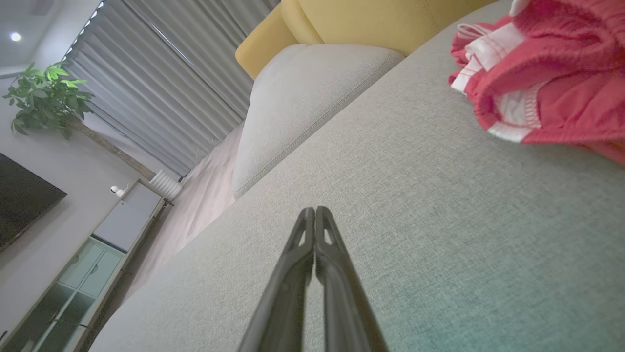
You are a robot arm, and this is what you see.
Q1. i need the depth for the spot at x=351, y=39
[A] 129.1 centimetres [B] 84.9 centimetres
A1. B

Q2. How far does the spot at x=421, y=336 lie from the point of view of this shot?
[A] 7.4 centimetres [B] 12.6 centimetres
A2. B

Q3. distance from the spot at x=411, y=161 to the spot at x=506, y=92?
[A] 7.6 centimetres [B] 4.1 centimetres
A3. A

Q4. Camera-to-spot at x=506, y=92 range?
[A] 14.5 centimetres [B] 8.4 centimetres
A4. A

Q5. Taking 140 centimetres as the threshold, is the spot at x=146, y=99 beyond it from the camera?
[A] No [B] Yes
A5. B

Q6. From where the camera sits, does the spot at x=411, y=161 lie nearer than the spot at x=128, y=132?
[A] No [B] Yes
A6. B

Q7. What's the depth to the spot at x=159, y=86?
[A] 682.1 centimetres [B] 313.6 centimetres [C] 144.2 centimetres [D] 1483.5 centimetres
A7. B

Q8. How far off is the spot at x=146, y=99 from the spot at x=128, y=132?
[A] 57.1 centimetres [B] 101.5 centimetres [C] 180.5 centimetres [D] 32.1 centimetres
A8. A

